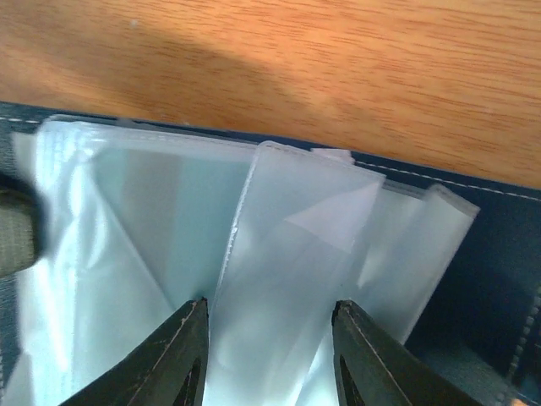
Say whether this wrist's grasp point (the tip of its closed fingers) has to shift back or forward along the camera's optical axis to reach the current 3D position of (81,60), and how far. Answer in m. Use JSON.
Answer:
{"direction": "forward", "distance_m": 0.029}

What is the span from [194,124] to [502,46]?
9.2 cm

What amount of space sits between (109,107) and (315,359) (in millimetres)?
114

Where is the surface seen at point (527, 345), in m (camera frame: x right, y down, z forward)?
(0.069, 0.039, 0.088)

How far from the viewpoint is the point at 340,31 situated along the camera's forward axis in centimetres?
9.6

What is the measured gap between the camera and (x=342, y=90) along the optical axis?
0.10 m

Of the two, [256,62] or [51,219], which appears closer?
[51,219]

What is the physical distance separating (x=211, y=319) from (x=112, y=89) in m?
0.09

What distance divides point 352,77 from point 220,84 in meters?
0.04

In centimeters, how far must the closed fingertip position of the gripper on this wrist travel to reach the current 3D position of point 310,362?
1.9

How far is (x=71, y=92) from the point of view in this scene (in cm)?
12.9

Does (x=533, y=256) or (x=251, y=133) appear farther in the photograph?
(x=251, y=133)

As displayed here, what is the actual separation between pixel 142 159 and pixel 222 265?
3.5 centimetres

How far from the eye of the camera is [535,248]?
0.08 m

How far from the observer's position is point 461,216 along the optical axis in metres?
0.09

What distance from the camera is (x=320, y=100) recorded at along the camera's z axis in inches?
3.99

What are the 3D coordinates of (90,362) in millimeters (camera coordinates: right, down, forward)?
(-46, 42, 85)

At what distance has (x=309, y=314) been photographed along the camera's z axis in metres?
0.10

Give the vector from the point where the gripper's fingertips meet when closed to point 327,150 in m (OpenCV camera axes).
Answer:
(0.017, -0.049, 0.005)

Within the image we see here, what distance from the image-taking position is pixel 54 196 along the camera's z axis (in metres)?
0.07

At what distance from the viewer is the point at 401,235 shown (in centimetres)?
9.1

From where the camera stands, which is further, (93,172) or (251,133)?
(251,133)

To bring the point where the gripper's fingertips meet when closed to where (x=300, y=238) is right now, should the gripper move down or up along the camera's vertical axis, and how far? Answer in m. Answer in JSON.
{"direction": "up", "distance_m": 0.023}

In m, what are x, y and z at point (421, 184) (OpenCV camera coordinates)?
(0.043, -0.004, 0.092)

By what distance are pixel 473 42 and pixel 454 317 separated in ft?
0.24
